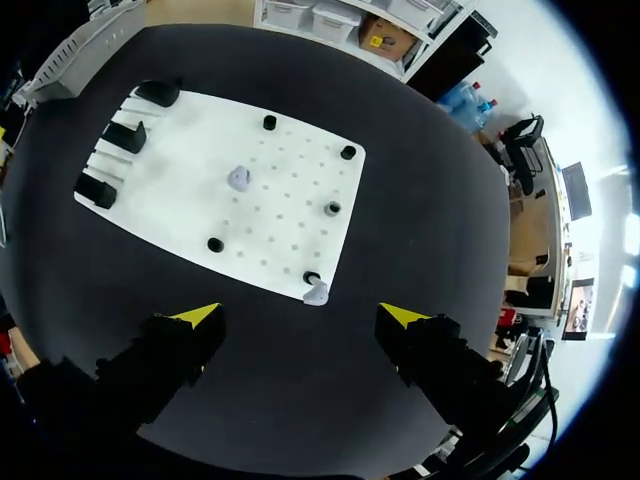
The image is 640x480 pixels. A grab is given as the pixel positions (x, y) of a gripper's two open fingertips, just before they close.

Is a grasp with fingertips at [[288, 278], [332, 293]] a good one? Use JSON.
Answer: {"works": true}

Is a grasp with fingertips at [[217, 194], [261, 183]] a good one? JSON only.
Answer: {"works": true}

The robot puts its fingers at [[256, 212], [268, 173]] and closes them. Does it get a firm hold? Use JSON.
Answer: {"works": false, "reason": "slips"}

